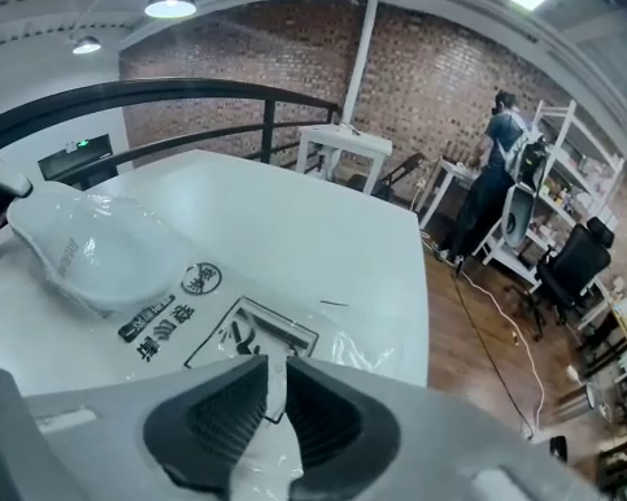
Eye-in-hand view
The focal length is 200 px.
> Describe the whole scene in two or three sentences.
A gripper is held over a white table with a pale bowl-like object and clear plastic packaging printed with black characters. Behind it is a room with a brick wall, a wooden floor and hanging lights. On the right, a person stands near white shelves and a black office chair.
> Find the depth of the spot at (236, 100). Give it in m. Return JSON.
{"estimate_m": 2.47}
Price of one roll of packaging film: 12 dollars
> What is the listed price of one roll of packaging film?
One roll of packaging film is listed at 12 dollars.
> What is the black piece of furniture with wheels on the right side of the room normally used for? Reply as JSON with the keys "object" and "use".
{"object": "office chair", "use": "sitting on"}
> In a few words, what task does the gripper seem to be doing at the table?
Handling a clear plastic bag
> distance from the spot at (273, 90) to the spot at (95, 248)? Give it in m. Return JSON.
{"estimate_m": 1.24}
> which of the spot at (95, 248) and the spot at (377, 139) does the camera see from farther away
Return JSON.
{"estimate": "spot at (377, 139)"}
